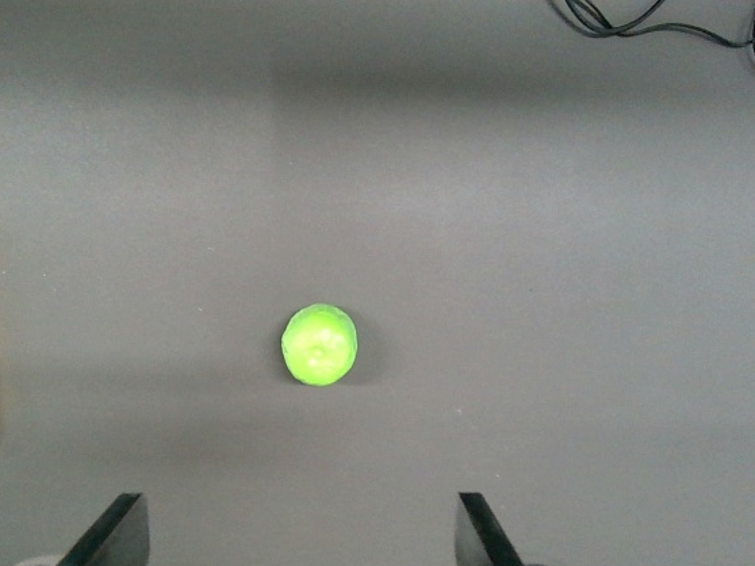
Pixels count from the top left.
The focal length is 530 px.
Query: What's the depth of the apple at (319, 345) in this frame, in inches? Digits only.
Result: 18.4
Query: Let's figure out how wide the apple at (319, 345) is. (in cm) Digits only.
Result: 7.1
